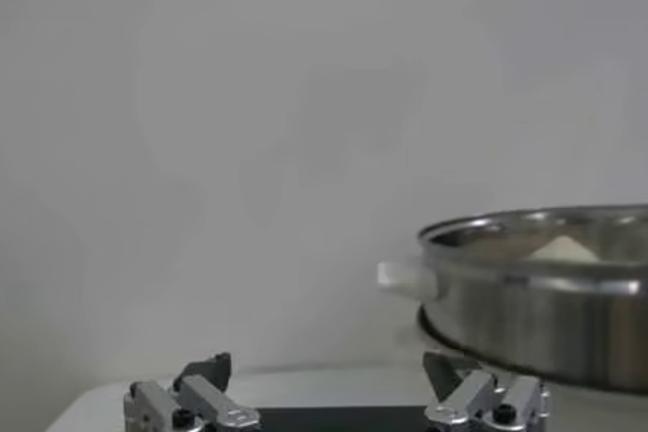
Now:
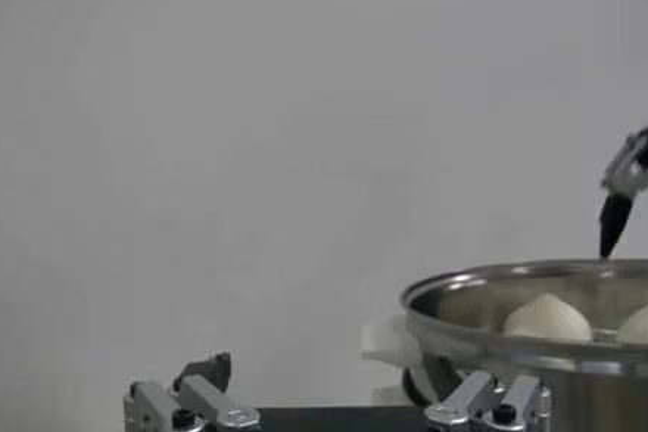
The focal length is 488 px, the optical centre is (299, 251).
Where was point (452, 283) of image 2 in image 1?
[468, 228]
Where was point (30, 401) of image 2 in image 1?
[50, 347]
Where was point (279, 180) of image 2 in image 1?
[295, 129]
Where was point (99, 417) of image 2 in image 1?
[117, 363]
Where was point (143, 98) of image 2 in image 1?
[159, 44]
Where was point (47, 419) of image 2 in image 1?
[68, 364]
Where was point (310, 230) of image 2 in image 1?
[325, 180]
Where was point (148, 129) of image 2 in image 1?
[163, 76]
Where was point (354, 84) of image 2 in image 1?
[372, 30]
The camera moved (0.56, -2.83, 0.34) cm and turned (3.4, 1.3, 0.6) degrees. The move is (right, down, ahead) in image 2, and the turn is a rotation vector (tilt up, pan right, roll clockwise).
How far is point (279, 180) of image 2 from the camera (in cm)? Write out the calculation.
Same point in image 1: (295, 129)
Lens distortion: small
Corrected for the turn = (295, 129) rotated by (-3.4, -1.3, -0.6) degrees = (283, 159)
Parallax in y = 159 - 180 = -21 px
Pixels from centre = 159 - 251 = -92 px
Depth = (focal length * move down - pixels from centre * move ahead) / parallax = (488 * (-2.83) - (-92) * 0.34) / (-21) = (-1381.04 - (-31.28)) / (-21) = -1349.76 / (-21) = 64.3 cm
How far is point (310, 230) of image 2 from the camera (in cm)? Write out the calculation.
Same point in image 1: (325, 180)
Lens distortion: small
Corrected for the turn = (325, 180) rotated by (-3.4, -1.3, -0.6) degrees = (313, 209)
Parallax in y = 209 - 230 = -21 px
Pixels from centre = 209 - 251 = -42 px
Depth = (focal length * move down - pixels from centre * move ahead) / parallax = (488 * (-2.83) - (-42) * 0.34) / (-21) = (-1381.04 - (-14.28)) / (-21) = -1366.76 / (-21) = 65.1 cm
